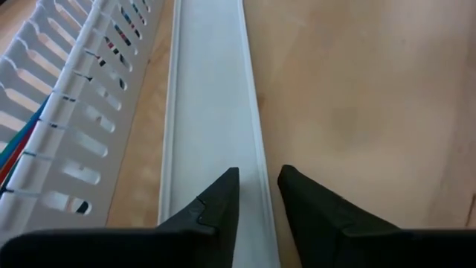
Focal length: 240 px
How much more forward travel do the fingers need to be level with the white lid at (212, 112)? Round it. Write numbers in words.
Three centimetres.
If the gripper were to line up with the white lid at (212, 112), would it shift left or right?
Left.
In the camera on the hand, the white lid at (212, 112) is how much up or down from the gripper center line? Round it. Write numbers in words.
Up two centimetres.
